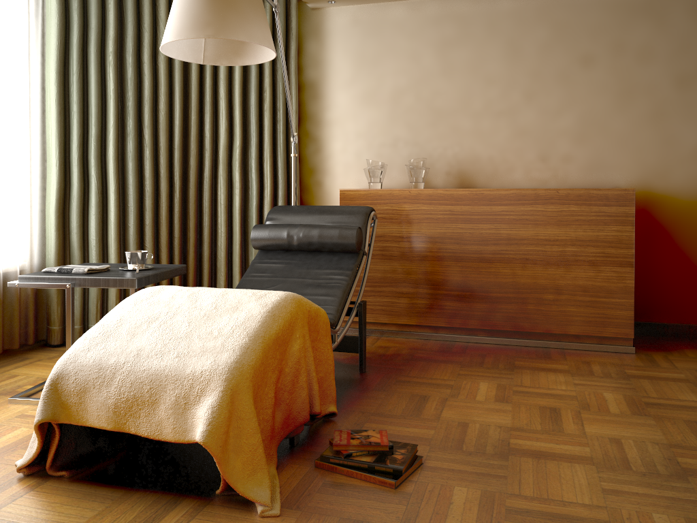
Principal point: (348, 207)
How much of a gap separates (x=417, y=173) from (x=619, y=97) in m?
1.31

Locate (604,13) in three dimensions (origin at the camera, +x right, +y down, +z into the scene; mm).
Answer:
(1567, -1185, 3685)

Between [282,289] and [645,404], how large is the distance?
1622 mm

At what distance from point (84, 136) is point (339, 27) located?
182 cm

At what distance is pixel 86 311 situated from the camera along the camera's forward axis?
346cm

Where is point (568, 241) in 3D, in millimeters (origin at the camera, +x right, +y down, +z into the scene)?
(1221, 189, 3343)

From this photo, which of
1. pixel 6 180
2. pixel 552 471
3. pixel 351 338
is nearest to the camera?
pixel 552 471

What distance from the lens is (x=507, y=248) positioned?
3435 mm

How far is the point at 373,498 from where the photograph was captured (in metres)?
1.68

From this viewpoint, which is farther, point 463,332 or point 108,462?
point 463,332

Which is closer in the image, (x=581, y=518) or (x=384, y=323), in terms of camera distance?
(x=581, y=518)

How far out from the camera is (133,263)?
2.64m

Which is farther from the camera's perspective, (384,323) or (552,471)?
(384,323)

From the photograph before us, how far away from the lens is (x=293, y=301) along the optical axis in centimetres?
204

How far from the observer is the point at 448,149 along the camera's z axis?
156 inches

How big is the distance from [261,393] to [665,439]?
1.43 meters

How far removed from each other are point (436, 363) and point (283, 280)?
90 centimetres

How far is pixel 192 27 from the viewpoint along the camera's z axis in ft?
7.13

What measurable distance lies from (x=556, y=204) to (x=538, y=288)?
0.48 meters

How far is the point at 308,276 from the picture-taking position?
9.45 ft

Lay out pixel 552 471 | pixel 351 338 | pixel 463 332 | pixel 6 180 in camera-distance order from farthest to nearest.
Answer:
pixel 463 332
pixel 6 180
pixel 351 338
pixel 552 471

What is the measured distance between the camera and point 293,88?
13.2ft

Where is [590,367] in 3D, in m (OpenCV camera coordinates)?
(1.21, 0.80, 3.00)
